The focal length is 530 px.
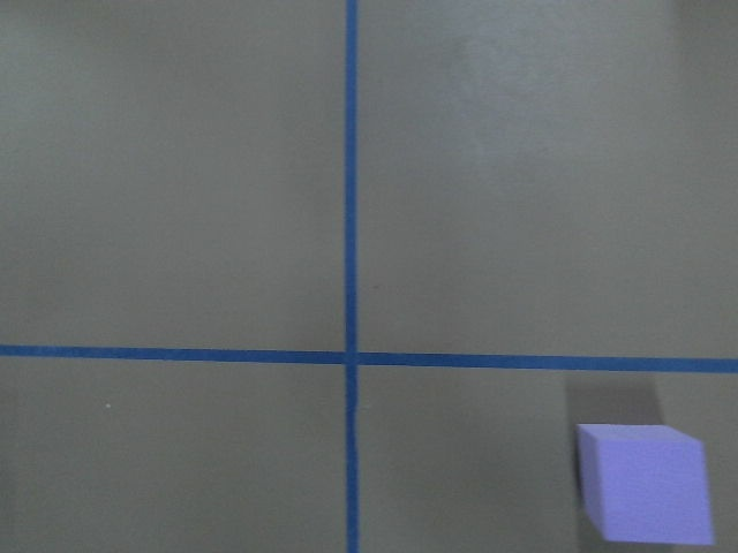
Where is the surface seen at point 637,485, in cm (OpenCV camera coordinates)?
(16.5, 13.0, 32.7)

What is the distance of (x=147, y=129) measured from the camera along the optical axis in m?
0.48

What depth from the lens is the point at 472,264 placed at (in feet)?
1.37

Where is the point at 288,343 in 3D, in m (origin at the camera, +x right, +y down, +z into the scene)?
(-0.066, 0.057, 0.436)

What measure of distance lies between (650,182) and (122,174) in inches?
17.33

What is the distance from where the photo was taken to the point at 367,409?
420 millimetres

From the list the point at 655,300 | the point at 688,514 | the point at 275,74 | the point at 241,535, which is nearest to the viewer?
the point at 688,514

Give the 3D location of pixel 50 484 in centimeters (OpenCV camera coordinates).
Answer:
(-27.7, 18.2, 45.9)

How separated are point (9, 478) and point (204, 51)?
1.367ft

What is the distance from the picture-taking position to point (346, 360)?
427 mm

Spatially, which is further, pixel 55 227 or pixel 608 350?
pixel 55 227

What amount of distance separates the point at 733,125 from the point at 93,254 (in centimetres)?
53.1

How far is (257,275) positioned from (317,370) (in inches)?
3.69

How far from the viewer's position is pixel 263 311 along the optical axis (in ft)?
1.45

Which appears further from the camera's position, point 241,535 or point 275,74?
point 275,74

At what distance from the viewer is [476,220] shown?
420 mm

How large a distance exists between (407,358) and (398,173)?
15.0 centimetres

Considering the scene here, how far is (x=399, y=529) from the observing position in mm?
407

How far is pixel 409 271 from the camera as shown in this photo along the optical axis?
425mm

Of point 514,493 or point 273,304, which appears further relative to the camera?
point 273,304

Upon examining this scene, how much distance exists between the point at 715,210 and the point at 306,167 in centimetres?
31.6

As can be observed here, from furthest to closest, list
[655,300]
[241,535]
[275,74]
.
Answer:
[275,74] → [241,535] → [655,300]

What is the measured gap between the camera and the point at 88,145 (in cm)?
48.6
